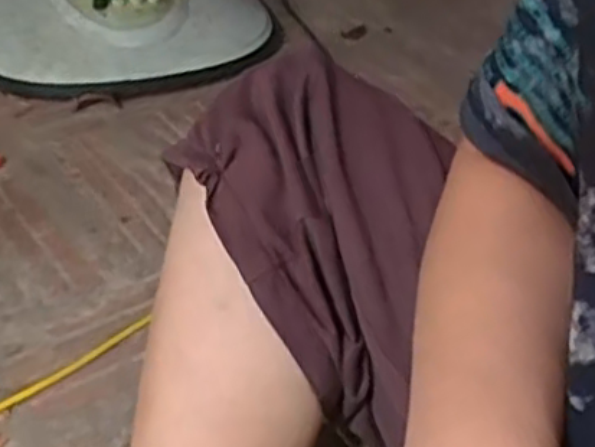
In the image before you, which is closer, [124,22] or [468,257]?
[468,257]

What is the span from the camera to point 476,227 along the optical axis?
0.346 m

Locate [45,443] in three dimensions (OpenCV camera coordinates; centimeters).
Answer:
(-15.3, 13.4, 51.7)

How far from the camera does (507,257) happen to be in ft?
1.059

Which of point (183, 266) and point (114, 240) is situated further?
point (114, 240)

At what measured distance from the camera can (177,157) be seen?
453 millimetres

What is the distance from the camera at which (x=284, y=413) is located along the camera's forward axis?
399mm

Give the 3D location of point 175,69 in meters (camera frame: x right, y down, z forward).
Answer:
(-0.117, -0.147, 0.828)

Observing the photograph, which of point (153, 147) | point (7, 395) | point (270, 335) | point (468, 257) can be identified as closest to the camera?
point (468, 257)

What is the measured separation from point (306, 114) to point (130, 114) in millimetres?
391

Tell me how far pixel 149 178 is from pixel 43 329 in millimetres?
189

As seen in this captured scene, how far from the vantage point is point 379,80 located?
3.024 ft

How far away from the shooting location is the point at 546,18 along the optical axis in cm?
31.4

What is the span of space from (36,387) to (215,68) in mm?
406

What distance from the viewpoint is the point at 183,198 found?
451 millimetres

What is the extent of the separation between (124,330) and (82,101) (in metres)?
0.283

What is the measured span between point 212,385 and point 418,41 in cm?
68.1

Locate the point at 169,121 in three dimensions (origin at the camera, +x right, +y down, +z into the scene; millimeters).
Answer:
(-118, -93, 794)

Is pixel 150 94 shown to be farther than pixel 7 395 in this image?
Yes

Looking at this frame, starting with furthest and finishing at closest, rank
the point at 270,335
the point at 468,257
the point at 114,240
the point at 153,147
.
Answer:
the point at 153,147, the point at 114,240, the point at 270,335, the point at 468,257

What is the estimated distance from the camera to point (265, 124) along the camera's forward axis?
44.2cm

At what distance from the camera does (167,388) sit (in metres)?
0.393

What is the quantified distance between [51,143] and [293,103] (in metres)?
0.373
